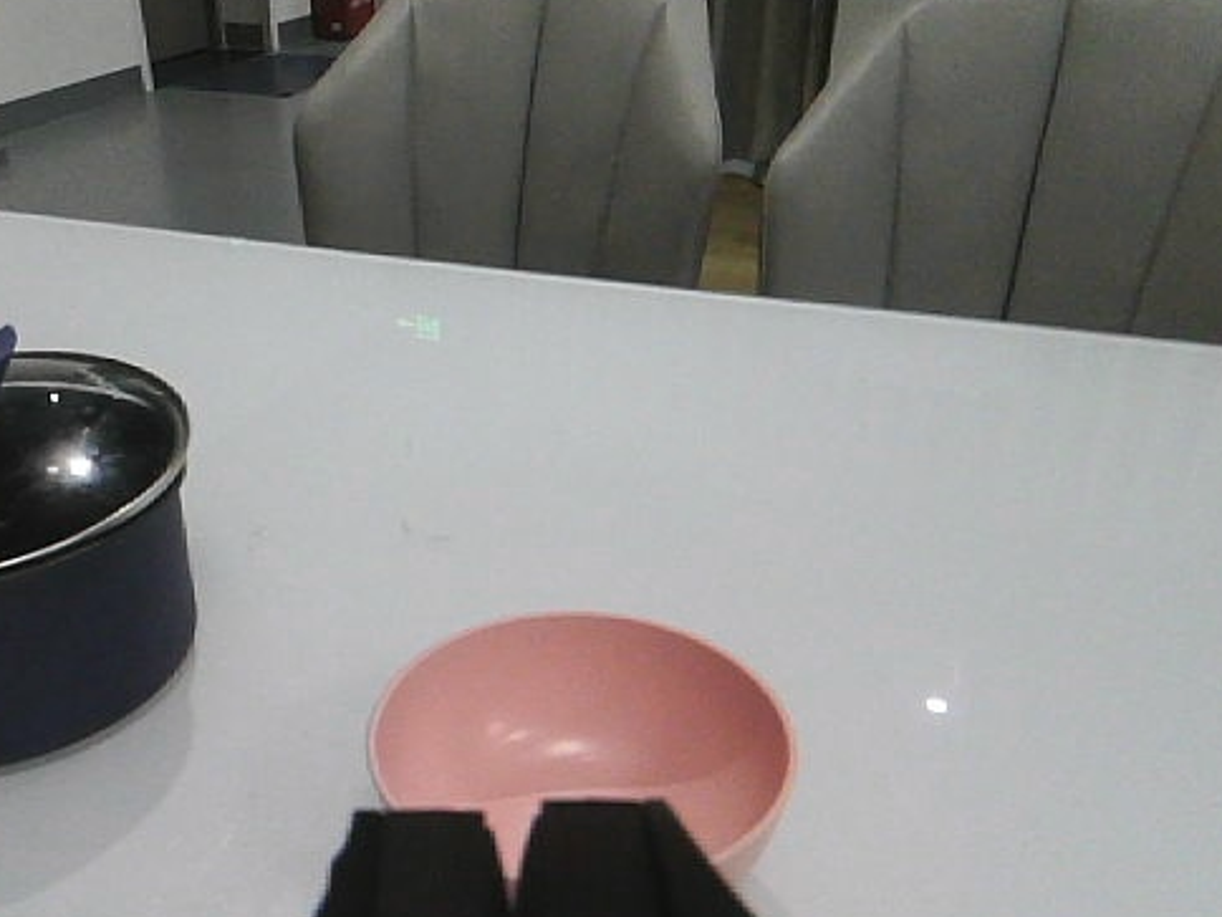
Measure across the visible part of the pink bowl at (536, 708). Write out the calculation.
Real size: about 13.1 cm
Edges: (369, 746), (794, 746)
Apparent size = 794 - 369 = 425 px
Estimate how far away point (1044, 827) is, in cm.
43.5
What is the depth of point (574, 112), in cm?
137.8
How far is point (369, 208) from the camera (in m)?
1.431
